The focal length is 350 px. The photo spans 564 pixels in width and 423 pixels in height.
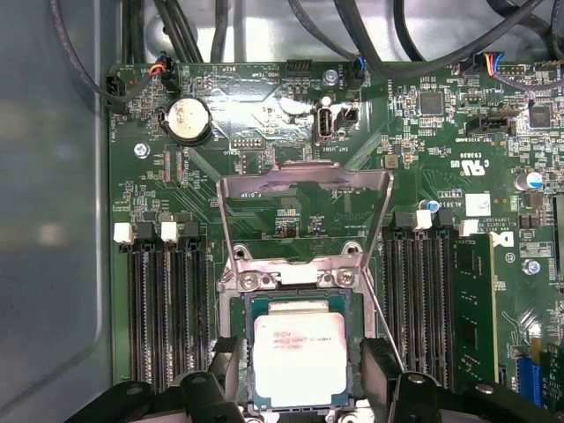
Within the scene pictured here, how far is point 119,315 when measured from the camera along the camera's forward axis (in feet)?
0.550

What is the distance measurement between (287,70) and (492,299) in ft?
0.461

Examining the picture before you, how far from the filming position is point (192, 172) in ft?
0.568

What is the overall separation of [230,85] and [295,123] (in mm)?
38

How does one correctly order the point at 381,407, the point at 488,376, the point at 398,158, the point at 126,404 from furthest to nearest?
the point at 398,158 > the point at 488,376 > the point at 381,407 > the point at 126,404

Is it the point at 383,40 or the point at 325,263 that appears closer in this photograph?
the point at 325,263

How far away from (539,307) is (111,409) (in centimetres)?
19.9

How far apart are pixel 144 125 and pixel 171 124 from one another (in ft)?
0.052

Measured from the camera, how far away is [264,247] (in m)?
0.174

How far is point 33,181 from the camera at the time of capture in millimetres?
120

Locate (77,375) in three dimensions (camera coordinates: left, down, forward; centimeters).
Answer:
(8.5, 6.6, 14.3)

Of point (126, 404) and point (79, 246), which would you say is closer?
point (126, 404)

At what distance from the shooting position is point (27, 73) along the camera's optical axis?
12.0cm

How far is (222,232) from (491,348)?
0.129 metres

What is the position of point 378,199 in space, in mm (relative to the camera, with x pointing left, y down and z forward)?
(-49, -8, 176)

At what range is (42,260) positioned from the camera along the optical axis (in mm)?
124

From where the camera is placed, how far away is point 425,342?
0.172 m

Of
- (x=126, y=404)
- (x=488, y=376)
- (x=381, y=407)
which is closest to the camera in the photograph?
(x=126, y=404)

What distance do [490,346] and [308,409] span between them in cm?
8.7

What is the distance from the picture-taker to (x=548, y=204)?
0.592ft

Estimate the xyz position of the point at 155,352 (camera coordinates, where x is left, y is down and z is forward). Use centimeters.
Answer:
(6.1, 6.6, 16.8)

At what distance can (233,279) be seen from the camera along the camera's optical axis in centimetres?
17.0

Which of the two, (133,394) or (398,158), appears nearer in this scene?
(133,394)
